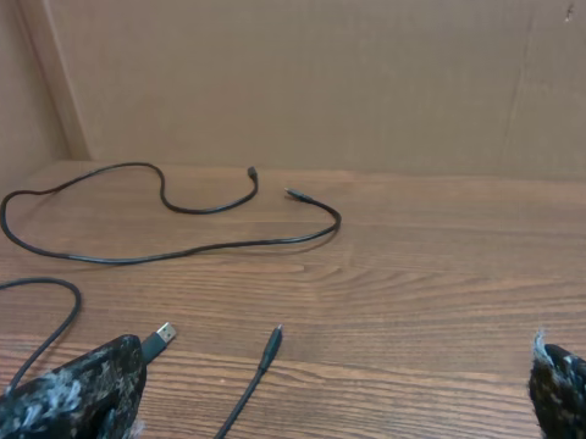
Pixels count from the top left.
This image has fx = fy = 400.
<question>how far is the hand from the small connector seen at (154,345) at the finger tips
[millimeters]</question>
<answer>266 millimeters from the fingertips.</answer>
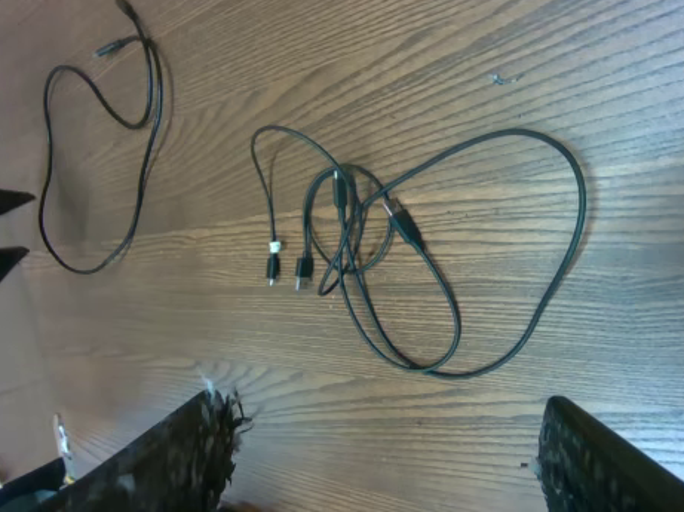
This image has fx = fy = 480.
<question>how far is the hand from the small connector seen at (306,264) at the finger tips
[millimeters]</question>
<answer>372 millimeters from the fingertips.</answer>
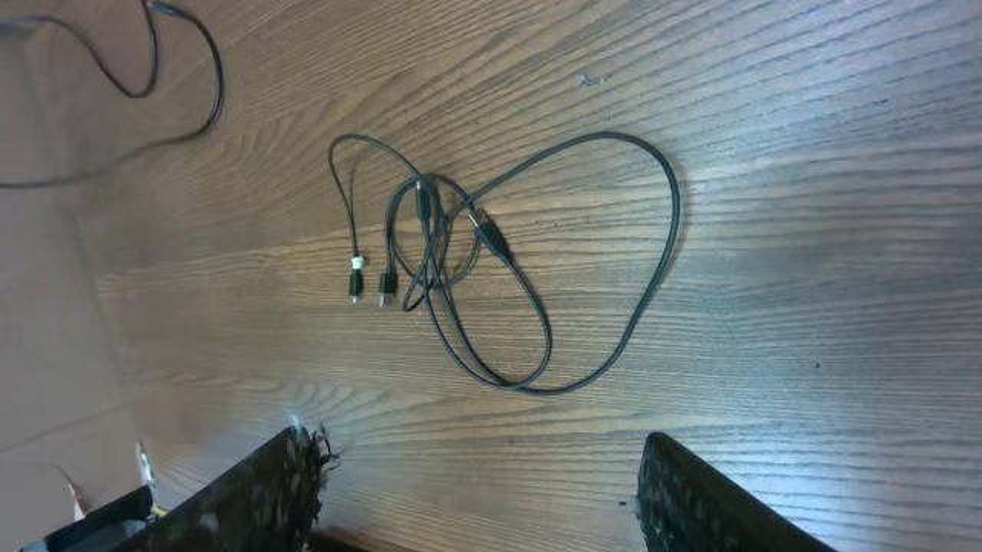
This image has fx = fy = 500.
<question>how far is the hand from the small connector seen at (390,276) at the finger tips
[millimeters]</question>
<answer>372 millimeters from the fingertips.</answer>
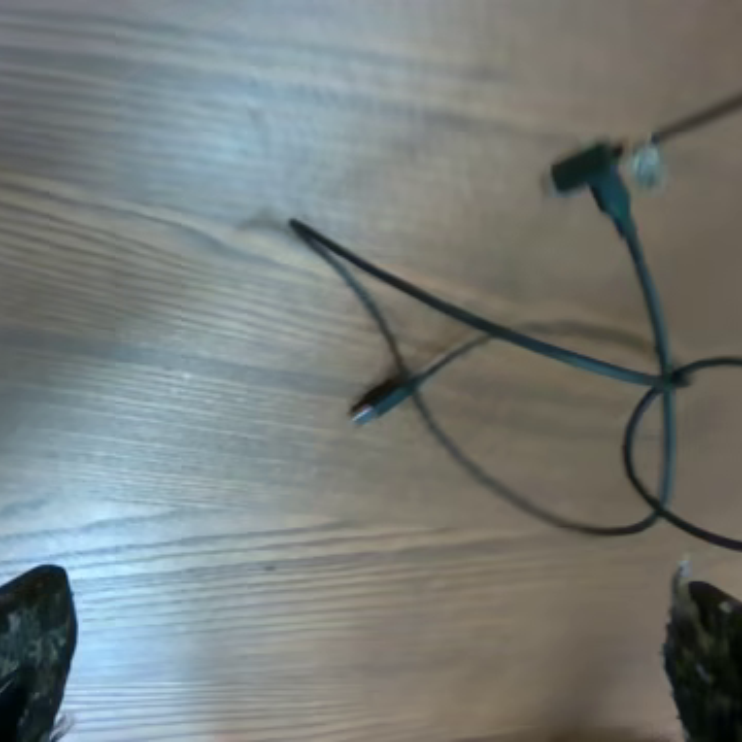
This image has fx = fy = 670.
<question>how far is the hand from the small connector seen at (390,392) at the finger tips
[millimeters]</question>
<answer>319 millimeters from the fingertips.</answer>
